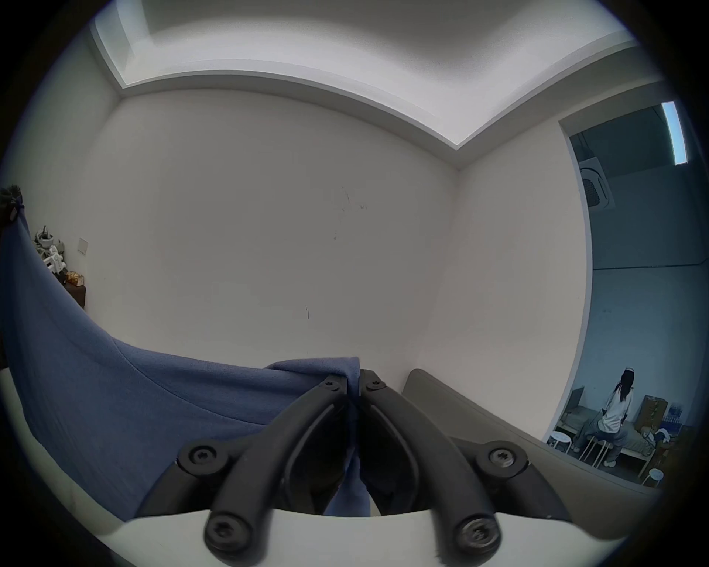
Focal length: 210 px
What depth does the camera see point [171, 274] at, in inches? 32.4
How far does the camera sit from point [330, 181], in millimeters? 1041
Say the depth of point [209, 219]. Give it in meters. 0.878
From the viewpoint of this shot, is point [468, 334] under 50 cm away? No
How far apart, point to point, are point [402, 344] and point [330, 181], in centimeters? 98.5
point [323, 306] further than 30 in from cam Yes
